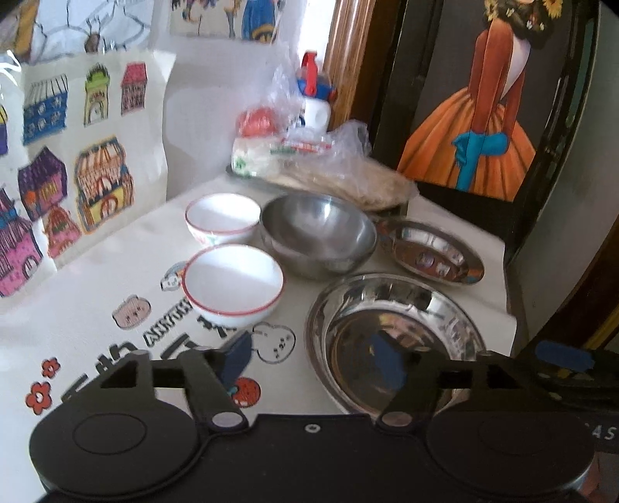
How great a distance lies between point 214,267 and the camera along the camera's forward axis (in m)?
0.262

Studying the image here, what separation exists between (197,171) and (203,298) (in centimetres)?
27.3

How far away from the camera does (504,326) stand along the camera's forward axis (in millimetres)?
286

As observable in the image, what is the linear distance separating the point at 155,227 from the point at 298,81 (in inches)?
13.86

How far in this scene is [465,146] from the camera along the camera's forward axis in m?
0.800

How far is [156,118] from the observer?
300 mm

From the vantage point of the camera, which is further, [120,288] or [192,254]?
[192,254]

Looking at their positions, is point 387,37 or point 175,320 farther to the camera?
point 387,37

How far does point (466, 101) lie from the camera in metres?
0.691

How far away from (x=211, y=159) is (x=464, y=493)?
49.9cm

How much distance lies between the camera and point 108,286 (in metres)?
0.245

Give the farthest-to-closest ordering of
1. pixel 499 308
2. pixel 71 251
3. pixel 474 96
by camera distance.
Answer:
pixel 474 96 → pixel 499 308 → pixel 71 251

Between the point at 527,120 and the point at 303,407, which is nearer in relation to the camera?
the point at 303,407

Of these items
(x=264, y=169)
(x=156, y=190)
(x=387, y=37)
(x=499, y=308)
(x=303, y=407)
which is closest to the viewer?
(x=303, y=407)

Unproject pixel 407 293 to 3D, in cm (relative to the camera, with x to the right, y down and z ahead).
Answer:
(9.6, 2.7, 27.7)

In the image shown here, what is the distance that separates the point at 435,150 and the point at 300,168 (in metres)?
0.596

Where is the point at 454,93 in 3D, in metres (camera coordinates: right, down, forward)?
(0.427, -0.519, 0.672)

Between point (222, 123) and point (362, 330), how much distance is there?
0.389 m

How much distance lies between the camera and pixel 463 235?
451mm

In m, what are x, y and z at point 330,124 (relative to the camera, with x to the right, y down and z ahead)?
(0.039, -0.298, 0.552)

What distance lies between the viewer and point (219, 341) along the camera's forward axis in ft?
0.759

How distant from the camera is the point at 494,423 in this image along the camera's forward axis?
4.9cm

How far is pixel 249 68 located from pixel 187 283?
0.395 metres
